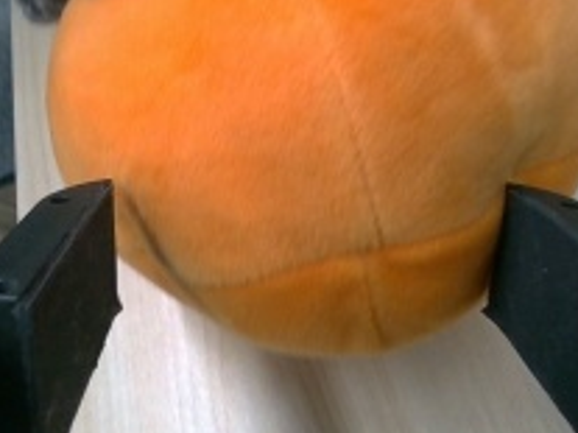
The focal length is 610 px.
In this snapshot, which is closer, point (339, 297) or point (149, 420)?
point (339, 297)

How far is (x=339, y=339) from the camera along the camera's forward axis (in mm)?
117

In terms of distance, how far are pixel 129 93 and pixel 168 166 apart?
0.051ft

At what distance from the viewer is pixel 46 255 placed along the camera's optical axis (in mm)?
71

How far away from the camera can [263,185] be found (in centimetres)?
10.3

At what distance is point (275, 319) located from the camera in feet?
0.376

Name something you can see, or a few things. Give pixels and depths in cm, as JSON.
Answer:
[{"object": "orange plush ball", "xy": [322, 121], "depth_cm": 9.8}]

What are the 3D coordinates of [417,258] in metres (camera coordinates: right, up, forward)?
(0.019, -0.006, 0.095)

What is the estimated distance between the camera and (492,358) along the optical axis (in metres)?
0.171

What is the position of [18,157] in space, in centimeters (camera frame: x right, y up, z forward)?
(-10.7, 2.3, 23.2)

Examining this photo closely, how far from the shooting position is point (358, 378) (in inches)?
6.83

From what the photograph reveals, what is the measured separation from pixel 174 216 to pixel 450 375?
99 mm

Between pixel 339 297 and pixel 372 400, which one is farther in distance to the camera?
pixel 372 400

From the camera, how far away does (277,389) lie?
0.573ft

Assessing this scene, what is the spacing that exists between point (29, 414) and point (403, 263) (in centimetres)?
6.1

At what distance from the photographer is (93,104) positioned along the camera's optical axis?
0.372 ft

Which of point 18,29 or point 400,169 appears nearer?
point 400,169

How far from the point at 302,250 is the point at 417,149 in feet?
0.084
